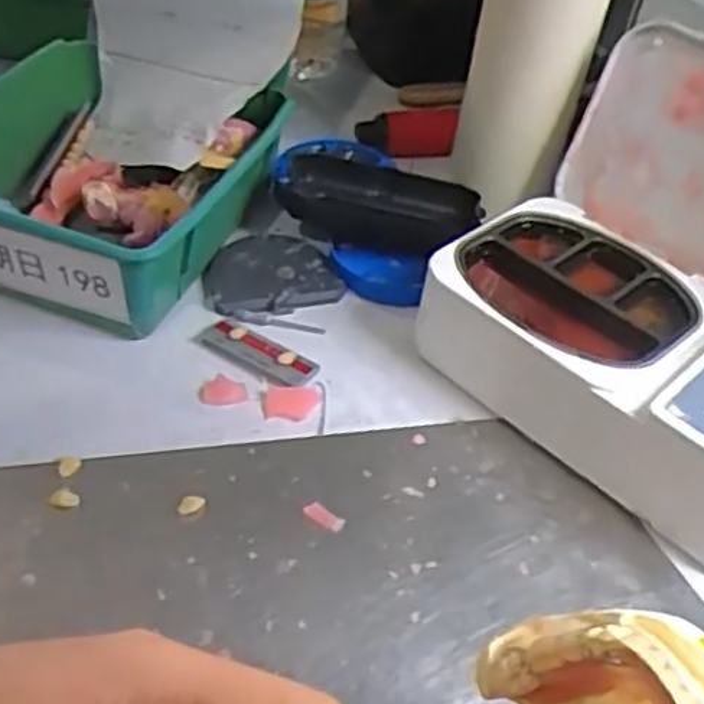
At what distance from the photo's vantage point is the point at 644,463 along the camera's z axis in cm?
37.5

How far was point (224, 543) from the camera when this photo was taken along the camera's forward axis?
35.5cm

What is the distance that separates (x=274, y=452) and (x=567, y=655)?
184 millimetres

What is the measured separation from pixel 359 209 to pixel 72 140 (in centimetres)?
17.8

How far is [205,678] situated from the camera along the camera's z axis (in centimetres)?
19.1

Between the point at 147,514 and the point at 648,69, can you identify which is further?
the point at 648,69

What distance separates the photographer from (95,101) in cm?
54.6

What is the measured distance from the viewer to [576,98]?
0.50 meters

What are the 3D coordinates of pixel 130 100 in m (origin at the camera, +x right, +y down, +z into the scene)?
(-0.142, -0.161, 0.546)

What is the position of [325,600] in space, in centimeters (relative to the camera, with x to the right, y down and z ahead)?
(-1.1, 10.0, 34.1)

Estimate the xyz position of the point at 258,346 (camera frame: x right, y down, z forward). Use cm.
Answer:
(-4.7, -0.3, 43.4)

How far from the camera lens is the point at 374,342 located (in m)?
0.46

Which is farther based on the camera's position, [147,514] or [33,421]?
[33,421]

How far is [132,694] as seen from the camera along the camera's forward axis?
0.18 metres

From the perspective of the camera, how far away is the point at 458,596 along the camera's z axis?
1.151ft

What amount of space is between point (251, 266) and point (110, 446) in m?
0.14

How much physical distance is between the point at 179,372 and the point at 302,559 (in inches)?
4.78

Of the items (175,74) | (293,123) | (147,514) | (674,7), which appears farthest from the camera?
(293,123)

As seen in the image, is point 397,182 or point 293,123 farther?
point 293,123

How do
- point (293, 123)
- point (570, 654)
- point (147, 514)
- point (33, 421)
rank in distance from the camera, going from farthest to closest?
1. point (293, 123)
2. point (33, 421)
3. point (147, 514)
4. point (570, 654)

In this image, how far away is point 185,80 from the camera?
506mm

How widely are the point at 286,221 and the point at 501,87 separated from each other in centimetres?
14.8

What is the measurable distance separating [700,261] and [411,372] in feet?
0.53
